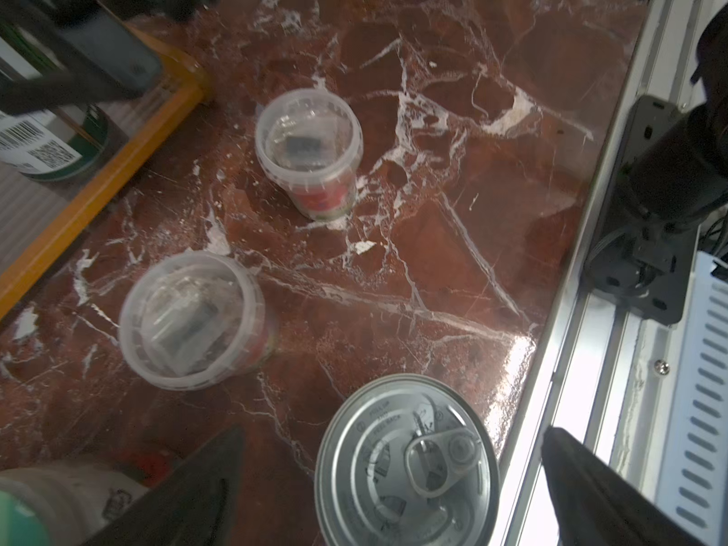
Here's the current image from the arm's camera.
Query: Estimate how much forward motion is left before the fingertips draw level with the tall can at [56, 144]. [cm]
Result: ~17.1 cm
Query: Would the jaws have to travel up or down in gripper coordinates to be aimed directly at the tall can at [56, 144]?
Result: up
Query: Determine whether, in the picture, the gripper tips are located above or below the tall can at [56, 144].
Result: below
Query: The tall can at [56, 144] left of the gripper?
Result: yes
